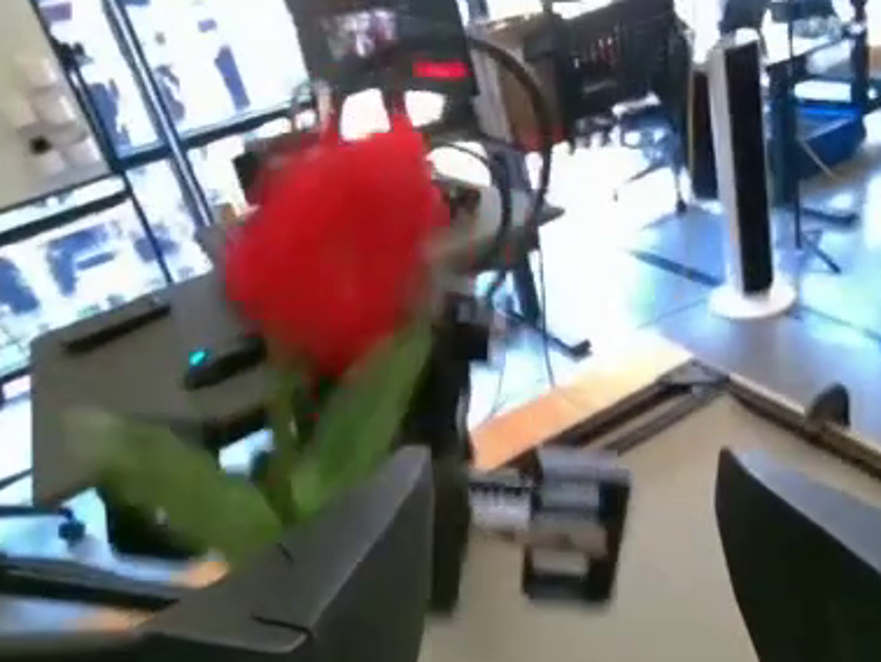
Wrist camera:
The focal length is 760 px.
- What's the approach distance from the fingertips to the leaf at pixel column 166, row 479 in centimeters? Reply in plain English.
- Along the gripper's pointing direction, the leaf at pixel column 166, row 479 lies ahead of the fingertips by 12.2 centimeters.
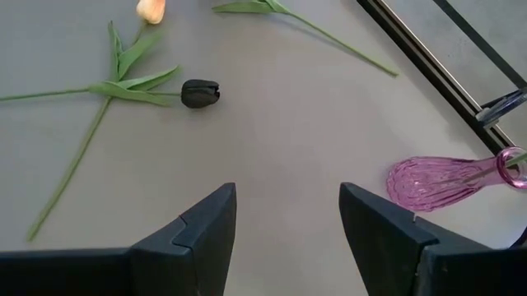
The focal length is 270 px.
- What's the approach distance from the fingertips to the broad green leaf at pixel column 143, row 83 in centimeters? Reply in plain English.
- Along the gripper's pointing direction, the broad green leaf at pixel column 143, row 83 lies ahead of the fingertips by 24.0 centimeters.
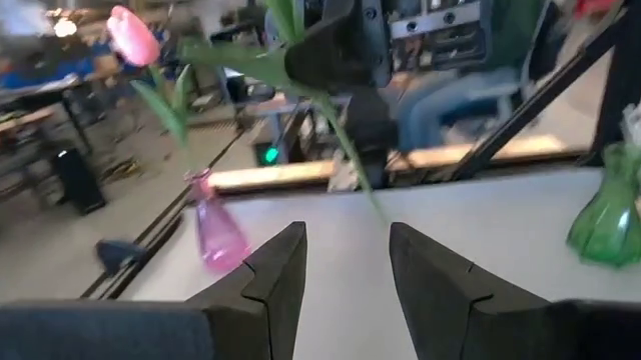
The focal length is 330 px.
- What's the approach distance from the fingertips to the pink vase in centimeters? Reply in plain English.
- Along the gripper's pointing direction, the pink vase lies ahead of the fingertips by 30.1 centimeters.
